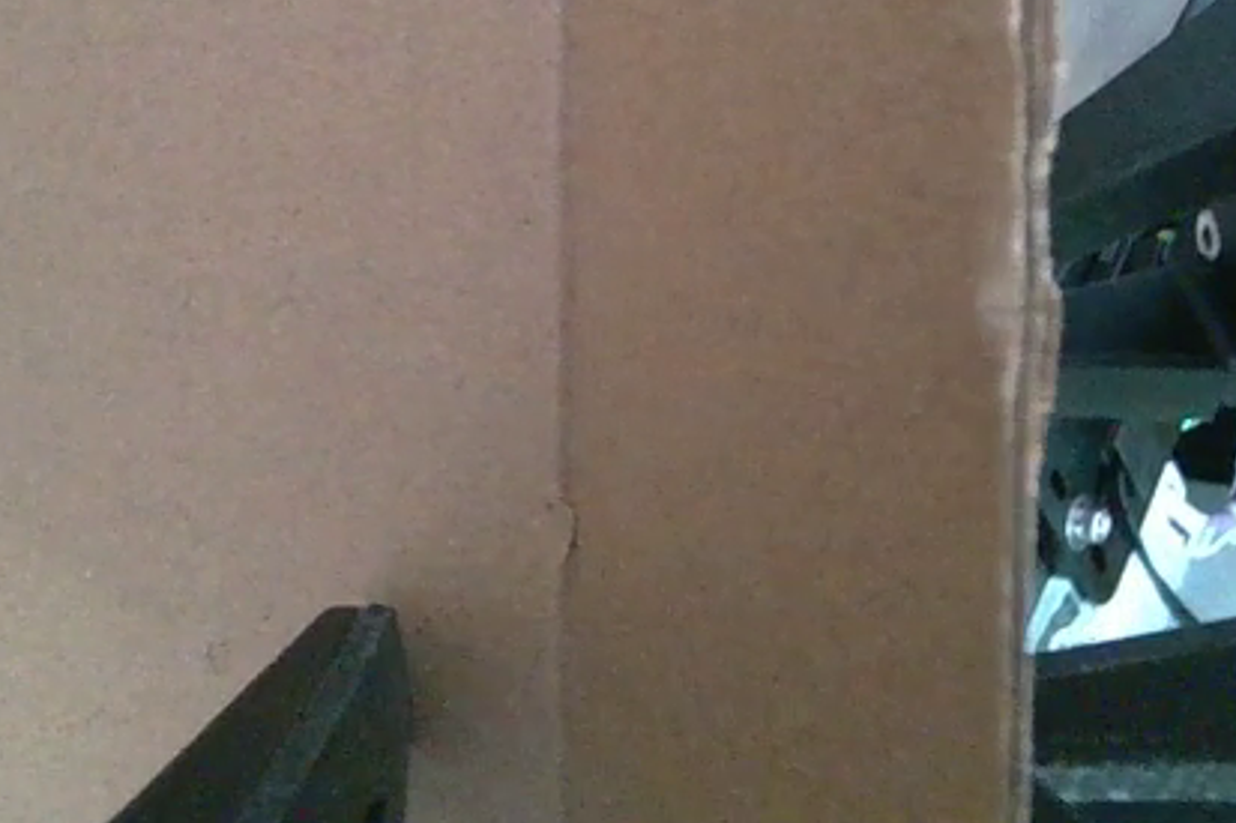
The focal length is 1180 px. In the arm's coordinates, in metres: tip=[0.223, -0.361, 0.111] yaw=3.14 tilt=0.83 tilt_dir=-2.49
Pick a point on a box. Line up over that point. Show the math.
Box: at (411, 82)
Going straight down, the gripper lands at: (134, 502)
Offset right in the image ~ -0.015 m (measured in the arm's xy plane; from this camera angle, the point appears right of the landing spot)
Offset up in the image ~ 0.047 m
Image right, in the arm's axes = (cos(yaw), sin(yaw)) = (cos(3.14), sin(3.14)) = (-1.000, 0.002)
Image up, in the arm's axes = (-sin(yaw), cos(yaw)) = (-0.002, -1.000)
Move = offset right * image right + offset up * image up = -0.015 * (-1.000, 0.002) + 0.047 * (-0.002, -1.000) = (0.015, -0.047) m
Goal = tip + move = (0.223, -0.361) + (0.015, -0.047) = (0.238, -0.408) m
Length of the move = sqrt(0.015**2 + (-0.047)**2) = 0.049 m
Lined up before the move (within 0.02 m)? 0.049 >= 0.02, so no
